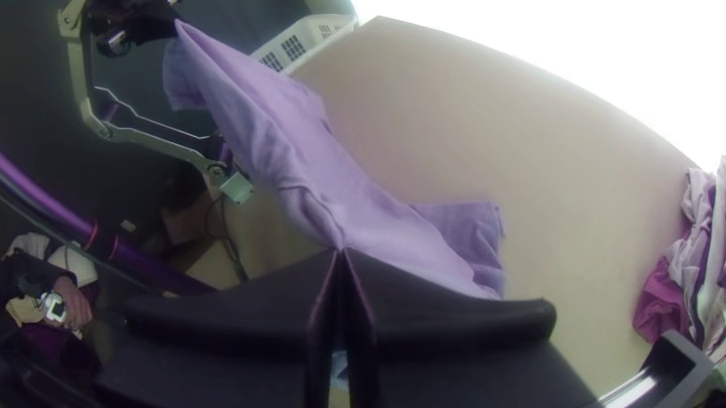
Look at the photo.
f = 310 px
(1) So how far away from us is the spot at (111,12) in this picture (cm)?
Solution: 24.1 centimetres.
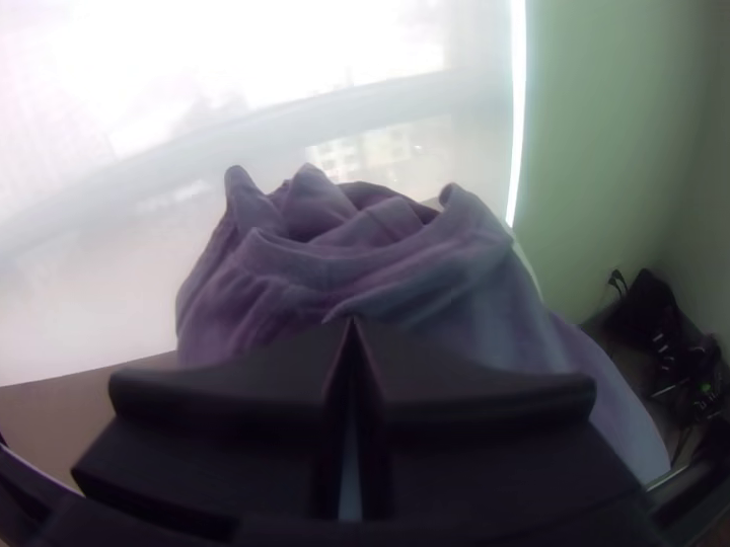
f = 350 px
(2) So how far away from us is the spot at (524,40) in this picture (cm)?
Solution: 39.6 centimetres.
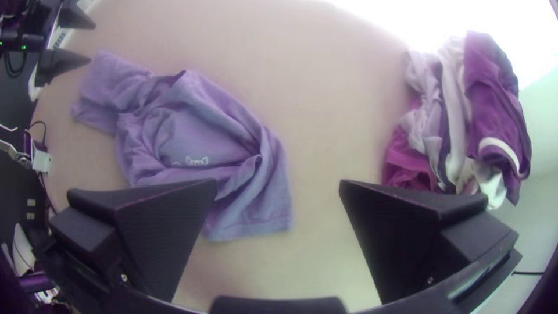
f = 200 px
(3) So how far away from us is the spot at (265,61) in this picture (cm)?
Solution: 33.1 centimetres.
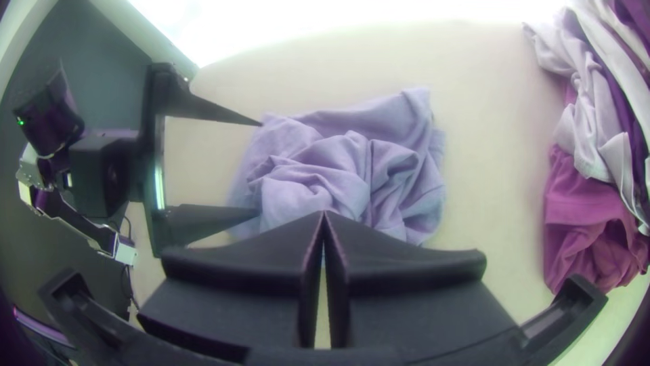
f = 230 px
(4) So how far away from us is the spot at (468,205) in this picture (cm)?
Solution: 16.8 centimetres.
